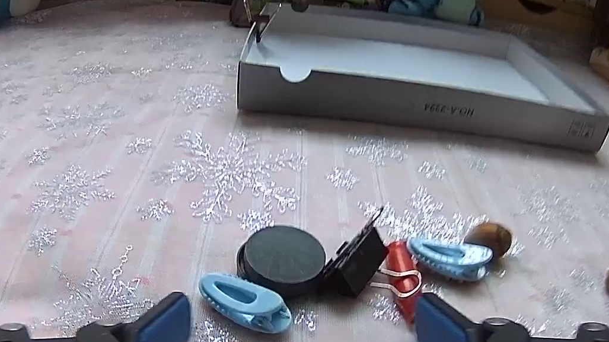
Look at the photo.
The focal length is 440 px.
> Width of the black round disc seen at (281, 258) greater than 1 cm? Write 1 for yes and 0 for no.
1
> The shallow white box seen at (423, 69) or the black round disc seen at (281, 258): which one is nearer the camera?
That would be the black round disc.
